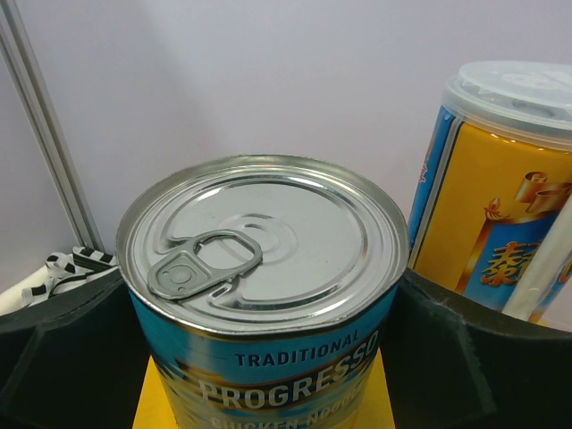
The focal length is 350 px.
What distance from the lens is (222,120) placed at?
42.4 centimetres

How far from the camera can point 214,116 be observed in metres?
0.43

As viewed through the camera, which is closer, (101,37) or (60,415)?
(60,415)

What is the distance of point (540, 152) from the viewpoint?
101mm

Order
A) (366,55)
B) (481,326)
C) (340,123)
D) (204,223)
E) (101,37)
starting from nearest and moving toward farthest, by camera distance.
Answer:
1. (481,326)
2. (204,223)
3. (366,55)
4. (340,123)
5. (101,37)

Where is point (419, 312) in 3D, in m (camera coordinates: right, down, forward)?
(0.036, 0.026, 0.091)

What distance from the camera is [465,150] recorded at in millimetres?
117

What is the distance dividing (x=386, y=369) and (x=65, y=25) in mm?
570

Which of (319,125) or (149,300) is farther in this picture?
(319,125)

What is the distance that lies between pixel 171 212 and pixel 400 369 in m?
0.09

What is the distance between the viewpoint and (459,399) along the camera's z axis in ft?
0.23

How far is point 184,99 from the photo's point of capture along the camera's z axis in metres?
0.44

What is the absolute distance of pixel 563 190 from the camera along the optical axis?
10.5 centimetres

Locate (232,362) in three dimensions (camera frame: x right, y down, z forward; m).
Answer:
(-0.011, 0.033, 0.077)

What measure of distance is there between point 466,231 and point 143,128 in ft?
1.56

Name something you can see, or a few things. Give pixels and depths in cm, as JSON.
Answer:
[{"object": "blue can", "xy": [259, 268], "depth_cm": 8.8}]

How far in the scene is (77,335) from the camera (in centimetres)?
8.2

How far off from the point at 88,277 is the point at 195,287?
68.5 cm
